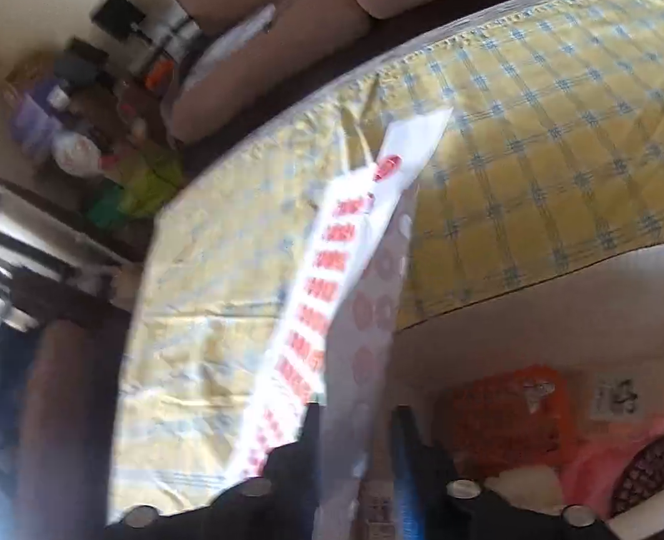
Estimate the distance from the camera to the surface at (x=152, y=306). Seen from the camera, the surface at (x=152, y=306) lies at a depth of 16.6in.
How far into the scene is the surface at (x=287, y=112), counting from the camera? From where the picture was taken, the surface at (x=287, y=112) is about 17.7in away.
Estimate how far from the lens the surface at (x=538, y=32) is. In this image, the depth of the surface at (x=538, y=32) is roughly 10.4in.
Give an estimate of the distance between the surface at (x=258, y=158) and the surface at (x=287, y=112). The distance separating the surface at (x=258, y=158) and the surface at (x=287, y=112) is roughly 2.9in.
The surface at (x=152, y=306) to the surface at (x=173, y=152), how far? The distance separating the surface at (x=152, y=306) and the surface at (x=173, y=152) is roughly 35.1in.
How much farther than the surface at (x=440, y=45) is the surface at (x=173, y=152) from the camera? From the camera, the surface at (x=173, y=152) is more distant than the surface at (x=440, y=45) by 31.8in.
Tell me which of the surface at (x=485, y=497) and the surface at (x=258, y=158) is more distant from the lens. Between the surface at (x=258, y=158) and the surface at (x=485, y=497), the one that lies farther from the camera is the surface at (x=258, y=158).
